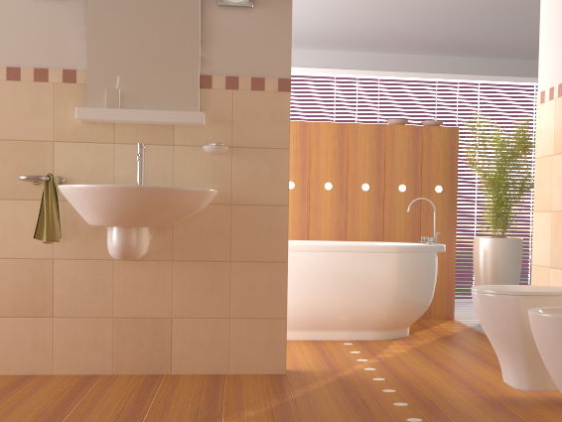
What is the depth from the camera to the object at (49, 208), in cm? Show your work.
Opposite edges: (56, 177), (44, 243)
Actual size across the line of sight ≈ 29.4 cm
Size in the image = √((56 - 44)² + (243 - 177)²) = 67 px
Focal length ≈ 880 px
Depth = focal length × actual size / size in the image = 880 × 29.4 / 67 = 386.1 cm
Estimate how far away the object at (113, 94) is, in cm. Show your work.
Opposite edges: (118, 75), (118, 108)
Actual size across the line of sight ≈ 14.9 cm
Size in the image = 108 - 75 = 33 px
Depth = focal length × actual size / size in the image = 880 × 14.9 / 33 = 397.3 cm
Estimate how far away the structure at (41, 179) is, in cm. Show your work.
Opposite edges: (19, 179), (65, 181)
Actual size across the line of sight ≈ 19.8 cm
Size in the image = √((65 - 19)² + (181 - 179)²) = 46 px
Depth = focal length × actual size / size in the image = 880 × 19.8 / 46 = 378.8 cm
